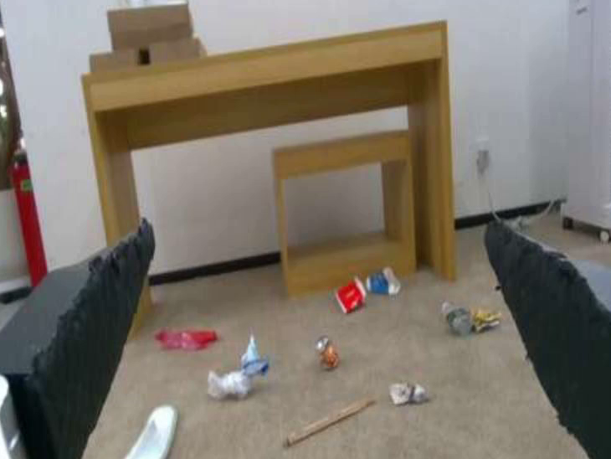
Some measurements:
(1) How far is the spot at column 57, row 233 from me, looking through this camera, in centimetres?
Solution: approximately 201.5 centimetres
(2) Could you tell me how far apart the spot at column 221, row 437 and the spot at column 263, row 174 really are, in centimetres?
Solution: approximately 131.2 centimetres
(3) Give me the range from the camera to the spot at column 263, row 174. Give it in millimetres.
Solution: approximately 2139 millimetres
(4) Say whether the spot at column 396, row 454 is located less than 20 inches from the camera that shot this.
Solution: no
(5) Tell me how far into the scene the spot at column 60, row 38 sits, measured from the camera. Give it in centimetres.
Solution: approximately 192.2 centimetres
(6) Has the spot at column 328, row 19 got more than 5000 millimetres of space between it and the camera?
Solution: no
